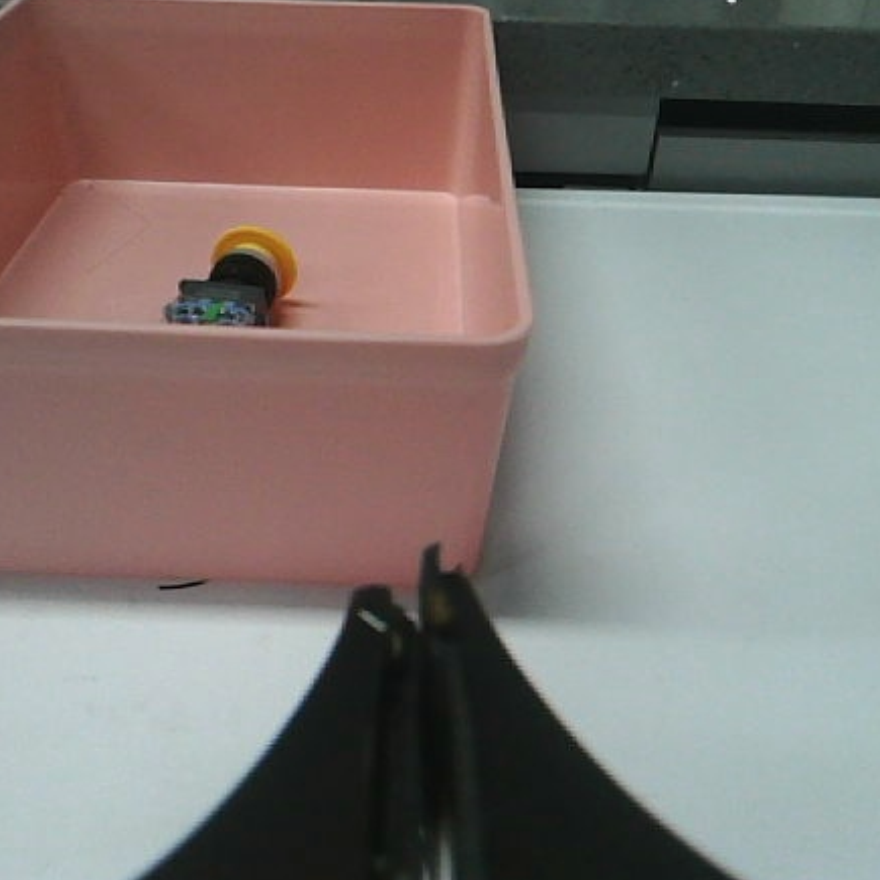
Which half of the photo would a careless crop have to discard to lose the button @ (233, 284), left or right?
1) left 2) right
1
Would a gripper entering from the left border of the photo reach the button @ (233, 284) sooner than one entering from the right border?
1) no 2) yes
2
Would the horizontal pixel coordinate of the centre be smaller than that of the pink bin @ (138, 442)?
1) yes 2) no
2
